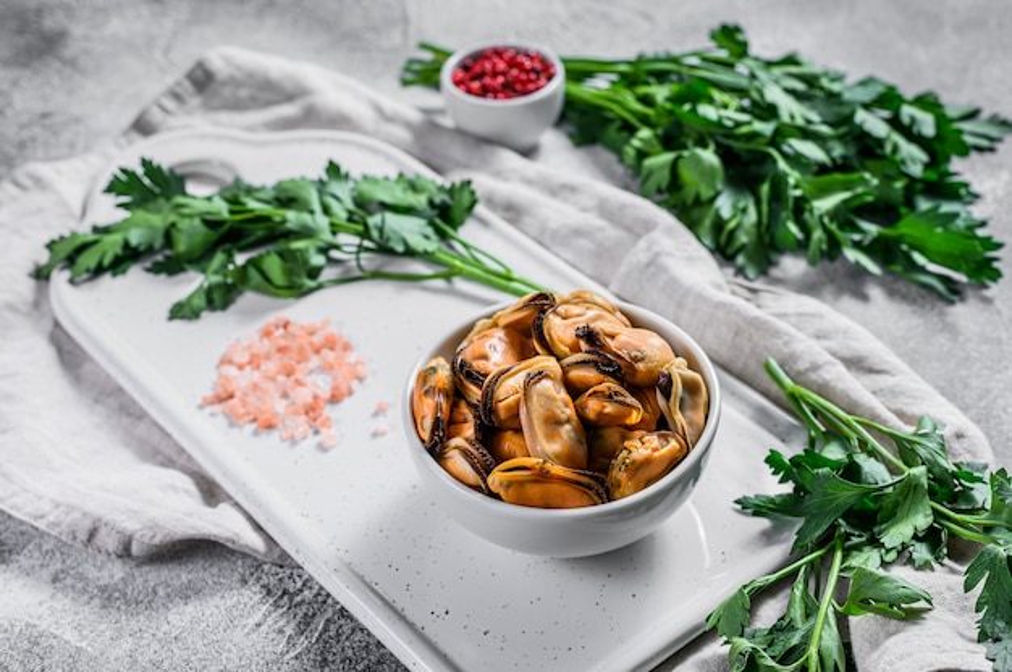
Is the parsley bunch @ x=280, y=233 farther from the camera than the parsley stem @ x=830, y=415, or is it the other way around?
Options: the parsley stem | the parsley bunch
the parsley bunch
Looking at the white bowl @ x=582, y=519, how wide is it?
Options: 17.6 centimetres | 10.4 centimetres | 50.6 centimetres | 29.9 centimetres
10.4 centimetres
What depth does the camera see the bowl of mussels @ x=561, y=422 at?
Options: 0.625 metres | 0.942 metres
0.625 metres
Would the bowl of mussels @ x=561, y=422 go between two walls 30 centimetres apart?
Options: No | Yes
Yes
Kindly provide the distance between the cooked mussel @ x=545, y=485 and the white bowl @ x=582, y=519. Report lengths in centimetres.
1.8 centimetres
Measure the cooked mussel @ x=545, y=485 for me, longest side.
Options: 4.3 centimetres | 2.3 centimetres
4.3 centimetres
